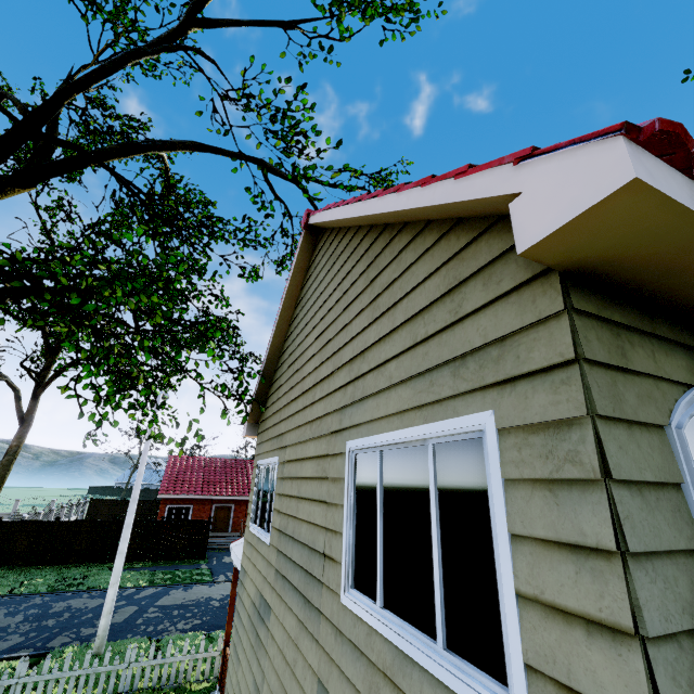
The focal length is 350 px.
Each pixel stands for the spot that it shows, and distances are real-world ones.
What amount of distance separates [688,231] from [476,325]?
3.31ft

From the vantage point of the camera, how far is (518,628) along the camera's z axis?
5.11ft

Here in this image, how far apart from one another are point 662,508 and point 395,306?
221 cm

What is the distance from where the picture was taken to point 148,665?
8922 millimetres

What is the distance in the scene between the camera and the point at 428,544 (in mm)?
2287

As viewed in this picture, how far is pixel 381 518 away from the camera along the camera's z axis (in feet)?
9.33

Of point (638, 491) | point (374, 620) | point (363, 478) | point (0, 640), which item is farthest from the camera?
point (0, 640)

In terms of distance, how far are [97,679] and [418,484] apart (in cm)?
1267

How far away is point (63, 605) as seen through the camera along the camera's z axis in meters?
14.9

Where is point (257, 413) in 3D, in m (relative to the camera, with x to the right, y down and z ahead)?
(-2.21, 1.64, 8.55)

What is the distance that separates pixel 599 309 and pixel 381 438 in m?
1.86

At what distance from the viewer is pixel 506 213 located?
2059mm

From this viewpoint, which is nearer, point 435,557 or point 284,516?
point 435,557

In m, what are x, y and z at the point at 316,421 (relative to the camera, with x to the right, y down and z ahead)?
(-0.42, 1.00, 4.68)

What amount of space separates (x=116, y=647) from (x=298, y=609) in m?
12.0

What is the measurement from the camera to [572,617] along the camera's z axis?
1.38 meters

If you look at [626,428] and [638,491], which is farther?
[626,428]

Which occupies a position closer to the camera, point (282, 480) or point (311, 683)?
point (311, 683)

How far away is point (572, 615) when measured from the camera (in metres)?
1.38

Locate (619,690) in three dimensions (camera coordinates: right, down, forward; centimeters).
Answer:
(94, 118, 119)

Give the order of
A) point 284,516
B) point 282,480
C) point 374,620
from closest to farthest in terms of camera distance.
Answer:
point 374,620 < point 284,516 < point 282,480

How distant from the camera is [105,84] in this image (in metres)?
11.8

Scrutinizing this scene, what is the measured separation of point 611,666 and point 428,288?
2196 mm
